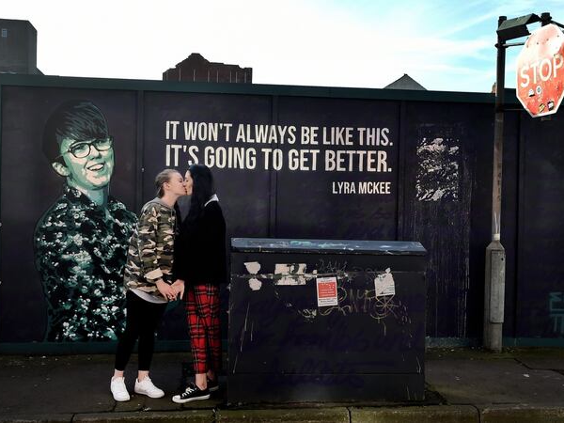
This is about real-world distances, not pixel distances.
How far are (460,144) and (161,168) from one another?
3203mm

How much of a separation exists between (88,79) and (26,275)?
2056 mm

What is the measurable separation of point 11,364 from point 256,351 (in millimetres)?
2609

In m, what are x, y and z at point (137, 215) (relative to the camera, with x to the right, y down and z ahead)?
(-1.48, 0.04, 5.62)

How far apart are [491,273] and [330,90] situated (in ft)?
8.31

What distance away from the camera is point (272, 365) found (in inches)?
162

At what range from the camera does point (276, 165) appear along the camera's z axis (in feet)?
18.8

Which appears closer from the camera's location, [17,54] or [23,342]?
[23,342]

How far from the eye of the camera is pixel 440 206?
232 inches

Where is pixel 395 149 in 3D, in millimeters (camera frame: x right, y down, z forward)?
(1218, -662, 5837)

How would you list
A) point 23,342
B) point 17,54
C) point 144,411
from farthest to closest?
point 17,54, point 23,342, point 144,411

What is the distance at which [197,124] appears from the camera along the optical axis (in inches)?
221

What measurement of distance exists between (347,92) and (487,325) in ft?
9.44

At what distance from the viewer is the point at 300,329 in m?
4.14

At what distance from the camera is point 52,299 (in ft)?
18.0

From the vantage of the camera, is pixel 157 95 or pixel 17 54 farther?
pixel 17 54

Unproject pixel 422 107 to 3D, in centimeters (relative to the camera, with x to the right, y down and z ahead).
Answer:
(151, -112, 585)

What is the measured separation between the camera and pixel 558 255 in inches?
235

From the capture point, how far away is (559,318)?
5963mm

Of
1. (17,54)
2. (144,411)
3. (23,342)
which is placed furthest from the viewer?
(17,54)

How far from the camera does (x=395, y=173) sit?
5.85 m

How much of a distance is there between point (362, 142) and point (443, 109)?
0.96 meters
